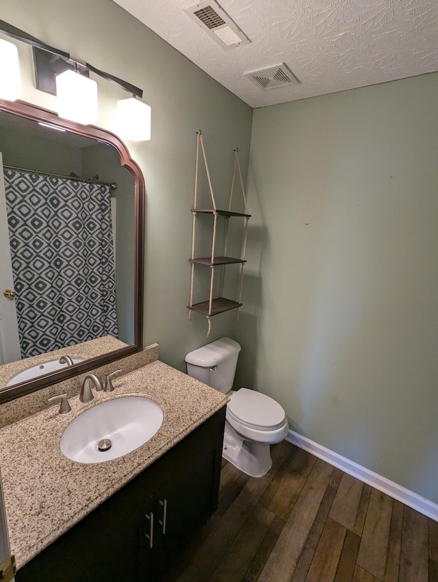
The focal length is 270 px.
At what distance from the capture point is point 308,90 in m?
1.59

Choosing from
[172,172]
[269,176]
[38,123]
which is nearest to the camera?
[38,123]

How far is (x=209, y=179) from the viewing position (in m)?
1.61

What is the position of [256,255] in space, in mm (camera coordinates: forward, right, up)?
(2064, 288, 272)

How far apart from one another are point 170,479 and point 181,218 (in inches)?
49.6

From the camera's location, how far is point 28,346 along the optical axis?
1.09 m

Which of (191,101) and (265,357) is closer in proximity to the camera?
(191,101)

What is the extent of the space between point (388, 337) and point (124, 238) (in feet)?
5.22

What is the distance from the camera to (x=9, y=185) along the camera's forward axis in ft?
3.12

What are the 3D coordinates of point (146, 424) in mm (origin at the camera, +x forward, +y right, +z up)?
(1214, -321, -596)

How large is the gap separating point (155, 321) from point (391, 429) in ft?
5.27

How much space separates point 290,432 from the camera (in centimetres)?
212

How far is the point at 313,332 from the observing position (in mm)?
1886

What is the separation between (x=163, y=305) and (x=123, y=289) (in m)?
0.29

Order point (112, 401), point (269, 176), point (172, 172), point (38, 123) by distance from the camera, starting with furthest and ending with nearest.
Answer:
point (269, 176) → point (172, 172) → point (112, 401) → point (38, 123)

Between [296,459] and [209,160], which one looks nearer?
[209,160]

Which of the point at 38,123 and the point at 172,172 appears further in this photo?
the point at 172,172

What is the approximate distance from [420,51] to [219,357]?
6.10 ft

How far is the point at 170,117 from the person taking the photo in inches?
54.7

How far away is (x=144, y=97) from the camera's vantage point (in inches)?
49.8

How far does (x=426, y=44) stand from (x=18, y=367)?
214 centimetres

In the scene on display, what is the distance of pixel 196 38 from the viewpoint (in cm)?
123

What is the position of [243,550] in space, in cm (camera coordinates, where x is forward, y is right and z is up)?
(139, 12, -132)
